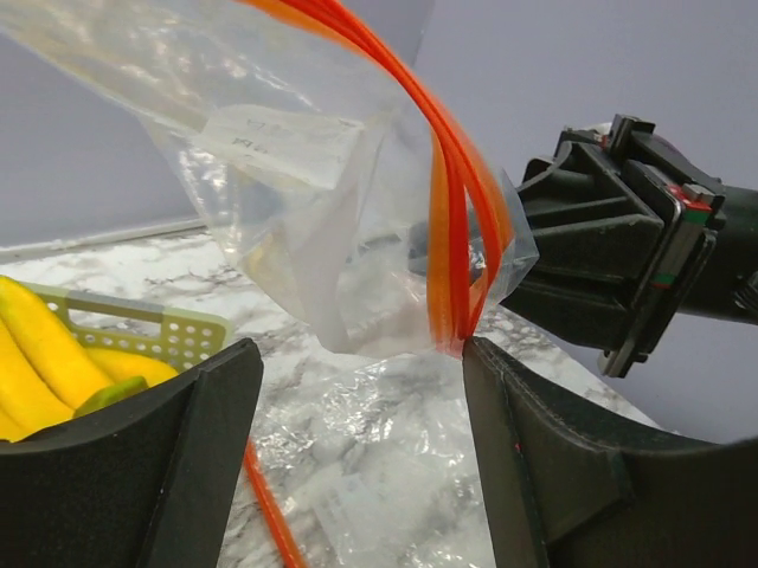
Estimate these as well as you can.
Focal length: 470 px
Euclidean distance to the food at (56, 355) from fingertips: 33.2cm.
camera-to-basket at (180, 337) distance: 43.4cm.
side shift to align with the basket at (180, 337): 18.2cm to the left.
